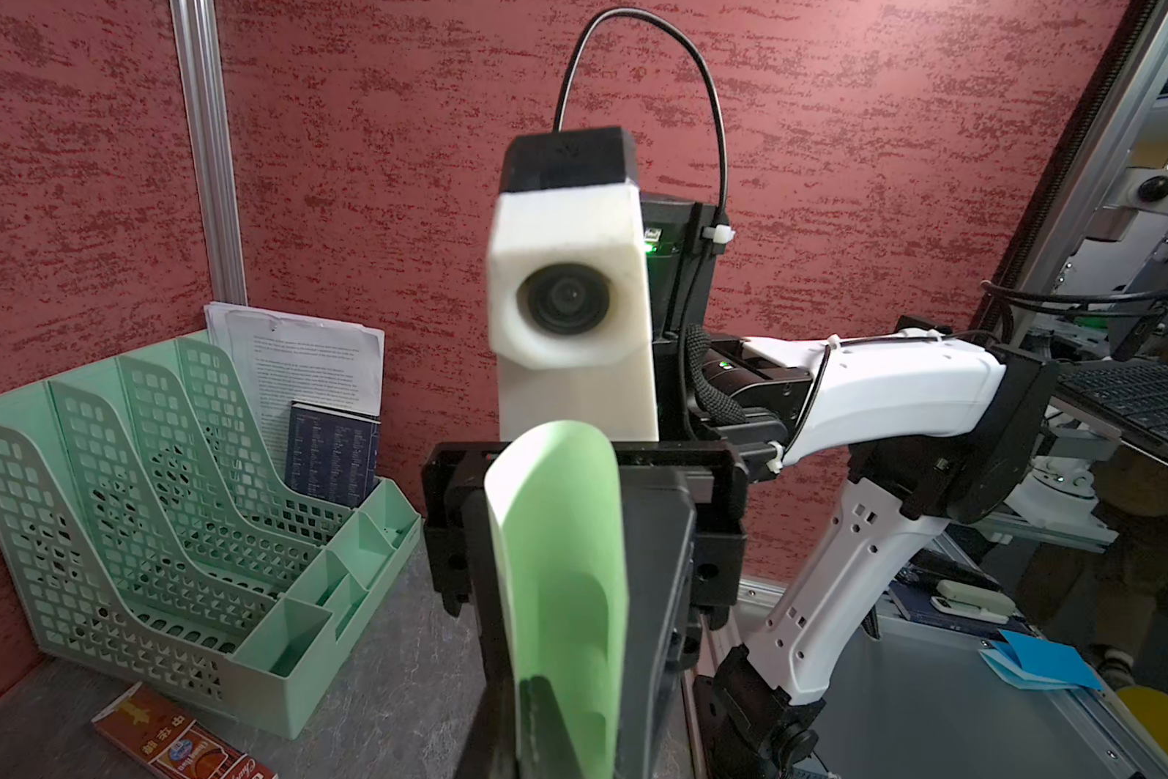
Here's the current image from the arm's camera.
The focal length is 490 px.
> If the camera swivels sideways, in which direction, left or right, does the dark blue booklet get centred before it is lost?
left
> Suppose the robot wants the dark blue booklet dead centre in its view. Should it rotate the camera left or right?
left
> Suppose someone stood far beyond both objects, looking straight back toward the camera. Which would be nearer to them, the red packet at pixel 217,776 or the dark blue booklet?
the dark blue booklet
> Suppose you list the objects from nearest to farthest relative to the camera. Is the red packet at pixel 217,776 listed later than the dark blue booklet?
no
> Cropping in from just one edge, from which edge, top or bottom, would the red packet at pixel 217,776 survive longer than the dark blue booklet?
top
